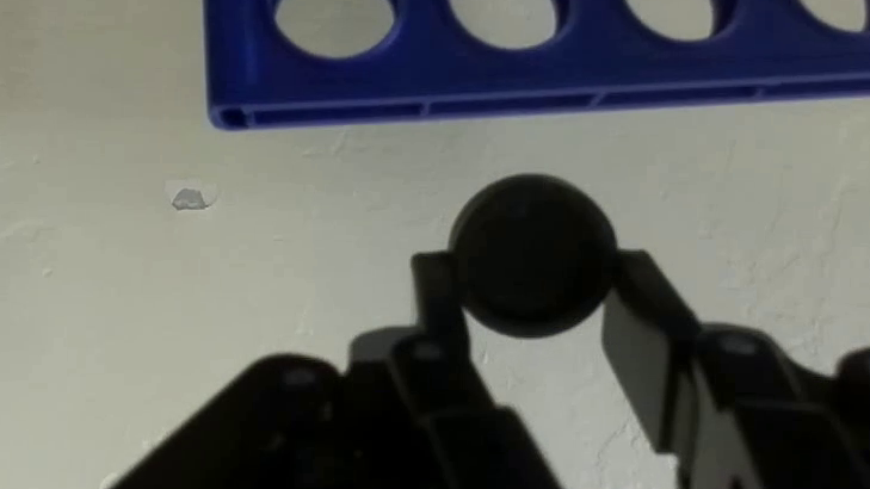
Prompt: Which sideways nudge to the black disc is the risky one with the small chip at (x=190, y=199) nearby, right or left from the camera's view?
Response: Left

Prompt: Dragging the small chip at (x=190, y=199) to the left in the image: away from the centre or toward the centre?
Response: Away from the centre

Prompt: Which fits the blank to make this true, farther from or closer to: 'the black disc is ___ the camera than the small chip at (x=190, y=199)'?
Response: Closer to

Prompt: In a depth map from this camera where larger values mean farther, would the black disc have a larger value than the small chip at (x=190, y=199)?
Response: No

